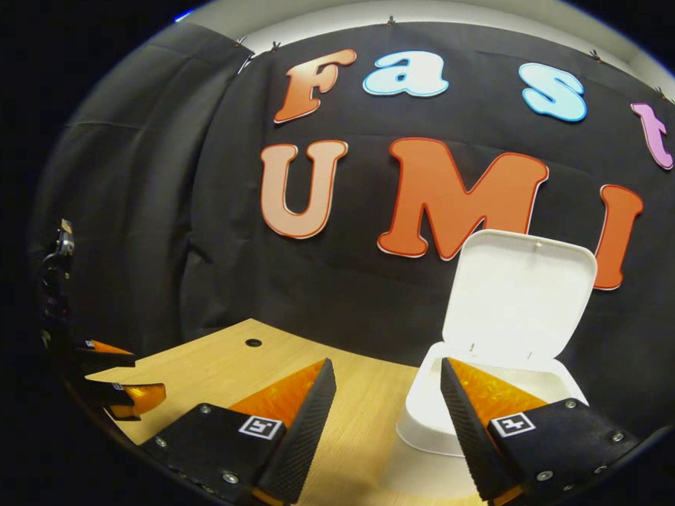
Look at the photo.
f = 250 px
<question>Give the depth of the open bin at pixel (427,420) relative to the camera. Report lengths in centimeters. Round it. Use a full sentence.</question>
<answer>The distance between the lens and the open bin at pixel (427,420) is 15 centimeters.</answer>
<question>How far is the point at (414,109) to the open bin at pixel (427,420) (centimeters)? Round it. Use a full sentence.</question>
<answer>Taking depth into account, the point at (414,109) and the open bin at pixel (427,420) are 62 centimeters apart.</answer>
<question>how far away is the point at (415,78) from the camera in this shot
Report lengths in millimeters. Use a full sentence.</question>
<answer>Relative to the camera, the point at (415,78) sits at a depth of 432 millimeters.</answer>
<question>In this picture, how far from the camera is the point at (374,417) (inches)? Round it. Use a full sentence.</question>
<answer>The point at (374,417) appears at a camera distance of 16 inches.</answer>
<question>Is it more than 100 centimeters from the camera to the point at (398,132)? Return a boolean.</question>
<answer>false</answer>
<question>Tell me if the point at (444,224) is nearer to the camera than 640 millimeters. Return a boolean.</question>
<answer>true</answer>
